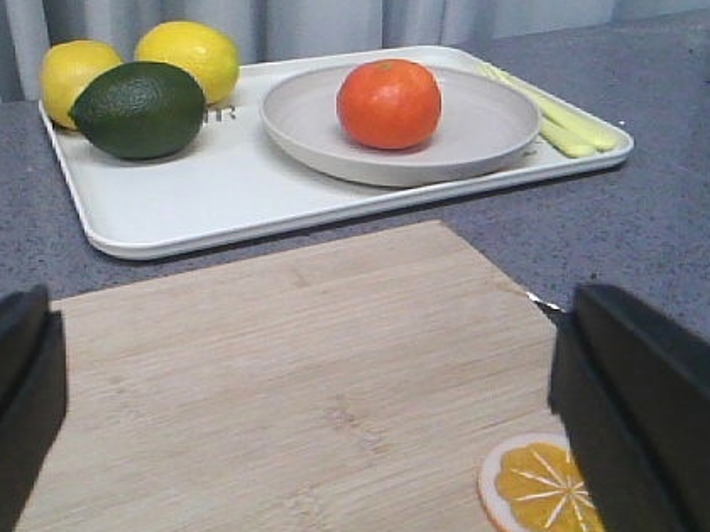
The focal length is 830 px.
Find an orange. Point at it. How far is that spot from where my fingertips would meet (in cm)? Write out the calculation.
Where the fingertips would meet: at (307, 386), depth ≈ 11.6 cm
Orange: at (389, 98), depth ≈ 54.3 cm
Forward = object depth - fingertip depth = 54.3 - 11.6 = 42.7 cm
Right of the fingertips ≈ 5.2 cm
Down from the fingertips ≈ -6.6 cm
Distance = sqrt(forward^2 + right^2 + down^2) = sqrt(42.7^2 + 5.2^2 + (-6.6)^2) = 43.5 cm
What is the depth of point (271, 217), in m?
0.489
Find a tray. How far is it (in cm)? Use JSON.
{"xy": [232, 191], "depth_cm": 52.0}
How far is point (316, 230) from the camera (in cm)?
48.3
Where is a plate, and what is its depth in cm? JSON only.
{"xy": [487, 125], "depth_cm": 62.1}
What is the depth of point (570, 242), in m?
0.476
